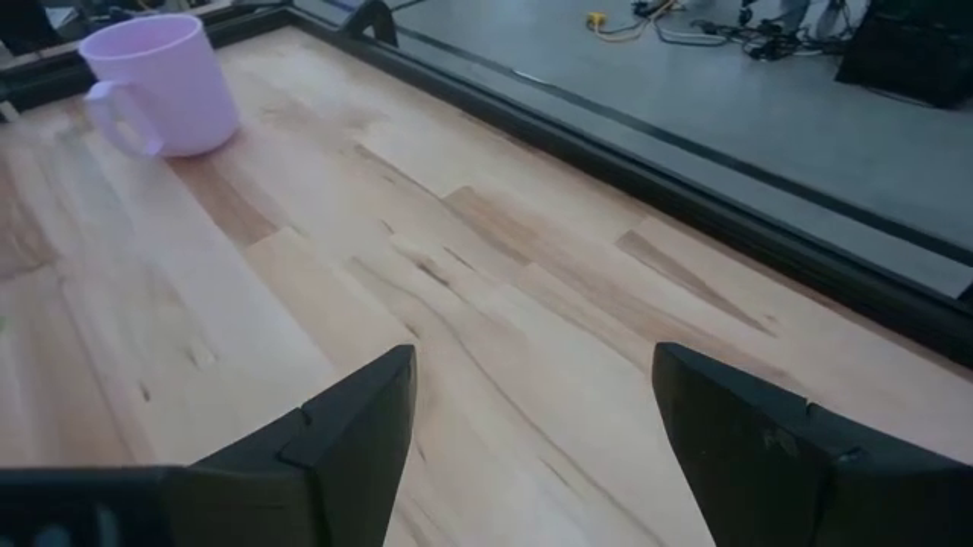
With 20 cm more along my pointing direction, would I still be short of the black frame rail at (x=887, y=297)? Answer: no
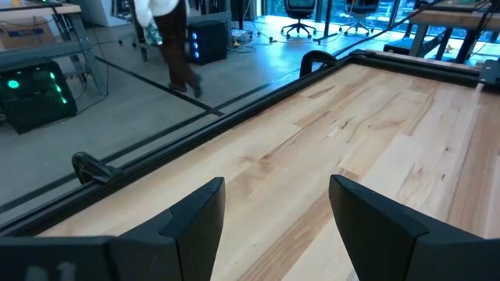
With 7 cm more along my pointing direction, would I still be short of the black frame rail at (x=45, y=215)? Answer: yes
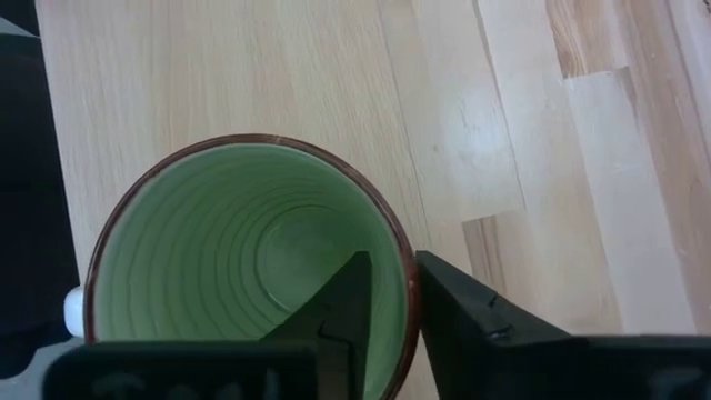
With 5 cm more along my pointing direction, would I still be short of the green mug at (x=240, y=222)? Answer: no
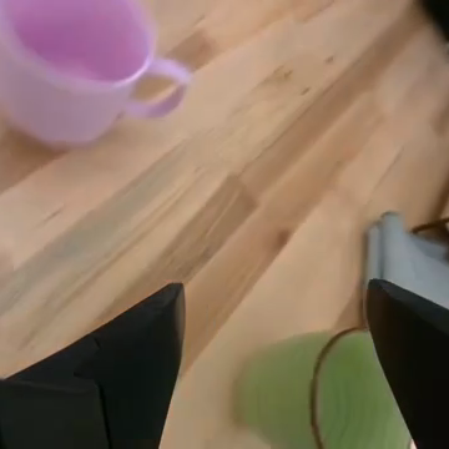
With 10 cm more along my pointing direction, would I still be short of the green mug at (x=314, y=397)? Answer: no
